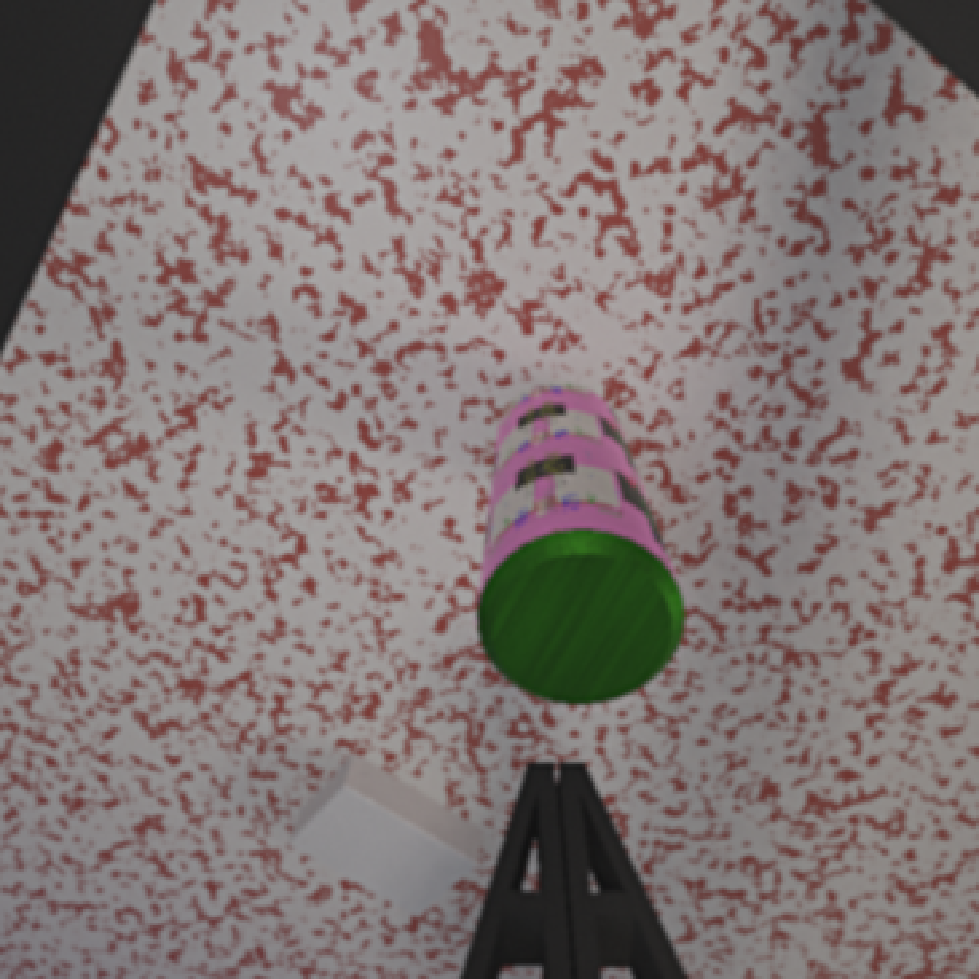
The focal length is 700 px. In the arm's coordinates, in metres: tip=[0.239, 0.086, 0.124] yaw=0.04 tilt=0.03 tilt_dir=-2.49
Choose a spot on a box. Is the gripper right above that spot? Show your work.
Box: at (387, 835)
Where the gripper would land: (548, 632)
Error right in the picture ≈ -0.072 m
Error up in the picture ≈ -0.208 m
Picture right, in the arm's axes = (cos(yaw), sin(yaw)) = (cos(0.04), sin(0.04)) = (0.999, 0.040)
Picture up, in the arm's axes = (-sin(yaw), cos(yaw)) = (-0.040, 0.999)
Move = error right × picture right + error up × picture up = -0.072 × (0.999, 0.040) + (-0.208) × (-0.040, 0.999) = (-0.064, -0.211) m
Goal = tip + move = (0.239, 0.086) + (-0.064, -0.211) = (0.175, -0.125) m
Distance to move = √((-0.064)² + (-0.211)²) = 0.220 m
Lined up (within 0.02 m)? 0.220 ≥ 0.02, so no
